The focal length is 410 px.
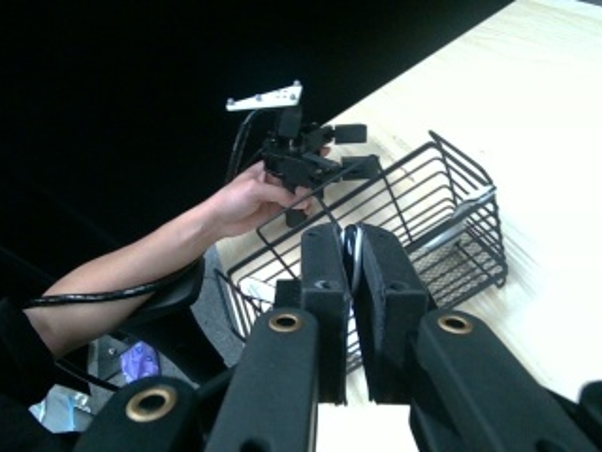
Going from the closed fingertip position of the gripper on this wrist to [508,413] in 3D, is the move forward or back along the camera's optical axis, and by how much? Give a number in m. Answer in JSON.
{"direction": "back", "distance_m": 0.063}

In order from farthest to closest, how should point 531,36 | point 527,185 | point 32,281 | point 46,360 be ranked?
point 32,281 > point 531,36 > point 46,360 > point 527,185

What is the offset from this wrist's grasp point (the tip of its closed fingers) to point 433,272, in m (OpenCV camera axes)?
(0.121, 0.039, 0.289)

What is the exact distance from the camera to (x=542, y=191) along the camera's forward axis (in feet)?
1.322

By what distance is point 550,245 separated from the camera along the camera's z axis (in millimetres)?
366

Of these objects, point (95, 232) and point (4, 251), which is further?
point (95, 232)

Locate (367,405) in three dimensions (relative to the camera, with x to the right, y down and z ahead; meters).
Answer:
(0.058, 0.155, 0.352)

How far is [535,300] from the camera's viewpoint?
1.128 ft

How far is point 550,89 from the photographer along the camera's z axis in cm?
47.9

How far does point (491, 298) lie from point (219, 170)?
3.620 ft

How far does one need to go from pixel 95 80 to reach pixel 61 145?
245 mm

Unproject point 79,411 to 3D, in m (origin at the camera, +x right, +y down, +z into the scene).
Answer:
(-0.656, 0.550, 1.210)

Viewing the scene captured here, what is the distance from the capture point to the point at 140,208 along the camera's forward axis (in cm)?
139.5

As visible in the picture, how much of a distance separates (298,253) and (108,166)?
0.992 m

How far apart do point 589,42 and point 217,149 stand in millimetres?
1001

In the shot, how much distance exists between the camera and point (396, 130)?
1.820 ft

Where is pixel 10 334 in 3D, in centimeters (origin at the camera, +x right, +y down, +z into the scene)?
(-31.1, 11.6, 43.6)

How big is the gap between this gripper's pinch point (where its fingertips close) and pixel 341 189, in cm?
42.9

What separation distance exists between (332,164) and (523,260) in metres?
0.201

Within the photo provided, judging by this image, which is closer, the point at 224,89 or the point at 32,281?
the point at 224,89

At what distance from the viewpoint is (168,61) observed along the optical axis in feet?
3.489

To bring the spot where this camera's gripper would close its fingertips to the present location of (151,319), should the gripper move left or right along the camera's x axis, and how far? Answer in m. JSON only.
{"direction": "left", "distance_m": 0.197}

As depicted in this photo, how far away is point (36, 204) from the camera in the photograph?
1289 mm

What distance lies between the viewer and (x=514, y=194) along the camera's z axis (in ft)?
1.359

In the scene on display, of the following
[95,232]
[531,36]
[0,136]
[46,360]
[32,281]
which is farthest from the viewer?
[95,232]

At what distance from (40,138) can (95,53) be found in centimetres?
31.6

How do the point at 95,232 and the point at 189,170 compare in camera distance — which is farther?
the point at 95,232
